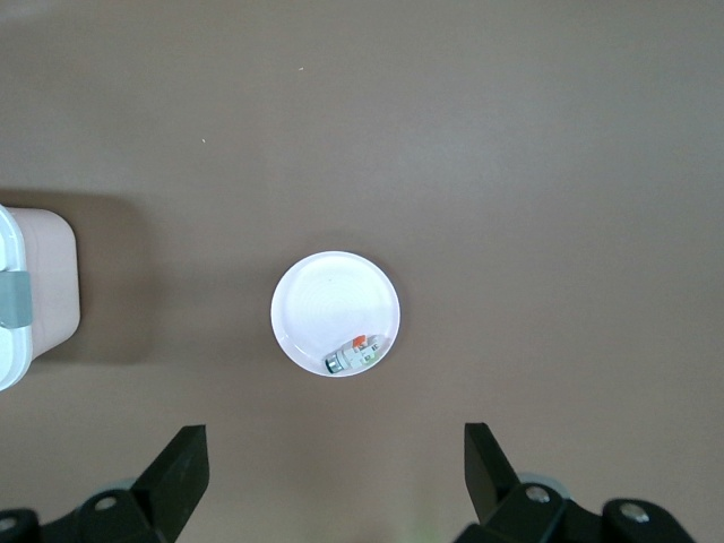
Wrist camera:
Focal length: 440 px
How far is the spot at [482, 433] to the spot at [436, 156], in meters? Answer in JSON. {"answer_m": 0.516}
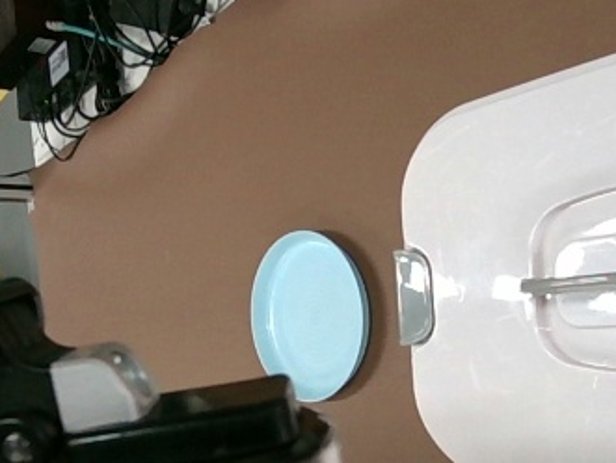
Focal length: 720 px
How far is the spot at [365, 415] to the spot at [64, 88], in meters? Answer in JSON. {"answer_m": 0.801}
